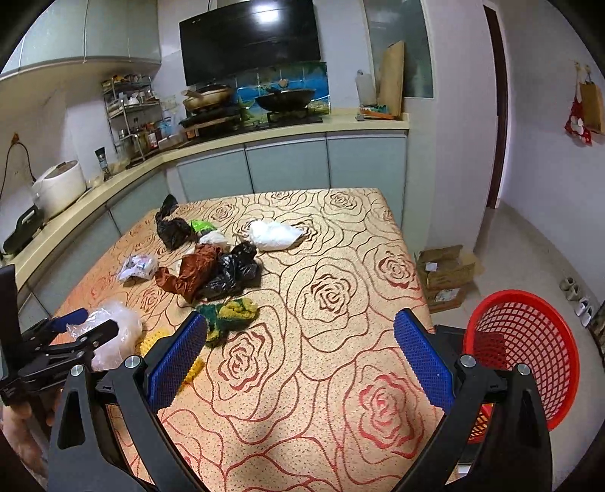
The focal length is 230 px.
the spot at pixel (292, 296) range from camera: 27.2 cm
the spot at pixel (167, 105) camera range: 120.3 cm
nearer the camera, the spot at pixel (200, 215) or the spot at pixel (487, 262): the spot at pixel (200, 215)
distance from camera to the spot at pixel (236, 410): 16.3 cm
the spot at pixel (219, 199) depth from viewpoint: 55.7 cm
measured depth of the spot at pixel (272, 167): 99.9 cm
